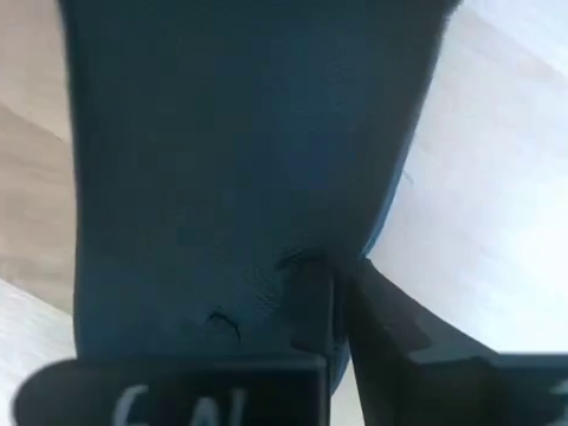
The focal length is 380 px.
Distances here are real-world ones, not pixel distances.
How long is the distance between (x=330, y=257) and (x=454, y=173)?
0.047 meters

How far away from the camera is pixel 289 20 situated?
111 mm

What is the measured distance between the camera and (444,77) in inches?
4.39

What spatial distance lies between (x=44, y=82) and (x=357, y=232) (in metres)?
0.104

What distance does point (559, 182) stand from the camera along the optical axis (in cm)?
11.5

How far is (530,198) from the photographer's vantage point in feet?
0.382

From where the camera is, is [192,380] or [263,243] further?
[263,243]

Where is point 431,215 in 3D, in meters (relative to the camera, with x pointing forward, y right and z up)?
(0.118, 0.046, -0.001)

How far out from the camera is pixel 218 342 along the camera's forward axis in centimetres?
12.9

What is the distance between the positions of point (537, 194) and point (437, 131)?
0.126ft

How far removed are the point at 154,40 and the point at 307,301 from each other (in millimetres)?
87

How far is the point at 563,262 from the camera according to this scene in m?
0.119

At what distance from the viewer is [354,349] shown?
0.091 metres

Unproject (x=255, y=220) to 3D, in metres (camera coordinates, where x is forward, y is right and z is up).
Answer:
(0.121, -0.009, -0.002)

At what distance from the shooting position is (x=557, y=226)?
117 millimetres

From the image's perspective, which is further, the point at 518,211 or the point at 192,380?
the point at 518,211
